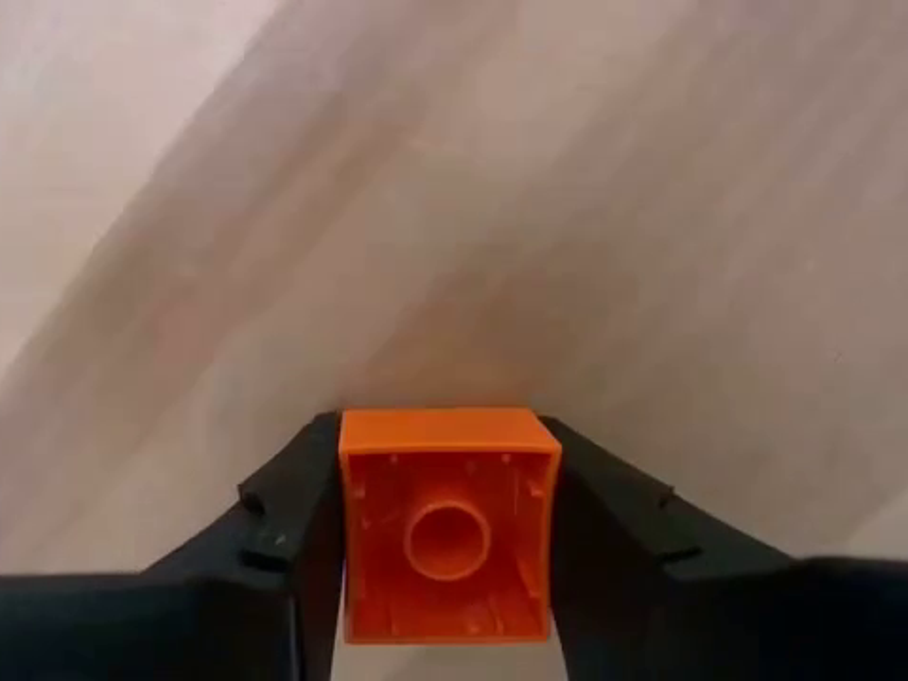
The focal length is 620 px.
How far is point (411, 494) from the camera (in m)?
0.088
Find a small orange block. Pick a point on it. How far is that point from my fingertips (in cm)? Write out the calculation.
Where the fingertips would meet: pixel (427, 454), depth ≈ 11.0 cm
Small orange block: pixel (447, 470), depth ≈ 8.9 cm
Forward = object depth − fingertip depth = 8.9 − 11.0 = -2.1 cm
Right of the fingertips ≈ 0.1 cm
Down from the fingertips ≈ -0.1 cm
Total distance = √(forward² + right² + down²) = √((-2.1)² + 0.1² + (-0.1)²) = 2.1 cm
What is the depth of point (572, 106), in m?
0.098
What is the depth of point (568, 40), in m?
0.095
